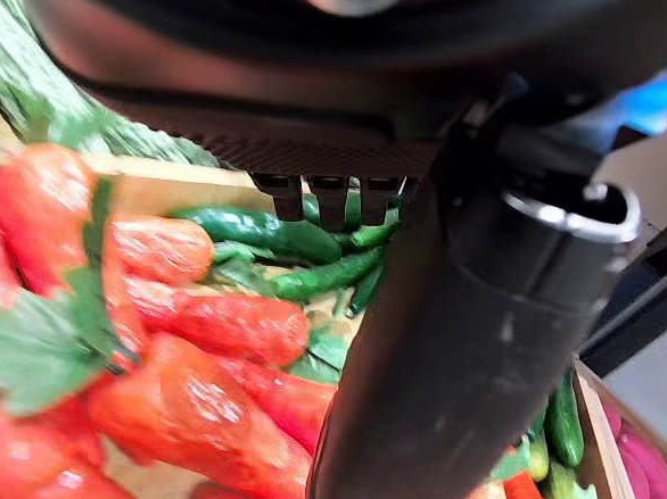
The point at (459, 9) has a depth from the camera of 3.9 centimeters.
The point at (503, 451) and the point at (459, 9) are 7.3 centimeters apart.
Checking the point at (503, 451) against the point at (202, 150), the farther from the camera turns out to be the point at (202, 150).
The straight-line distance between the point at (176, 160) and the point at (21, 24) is 17.2 centimeters.
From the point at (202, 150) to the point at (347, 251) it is 16.1 centimeters.
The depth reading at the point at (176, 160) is 28.3 centimeters.
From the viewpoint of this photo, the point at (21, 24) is 29.8 centimeters away.
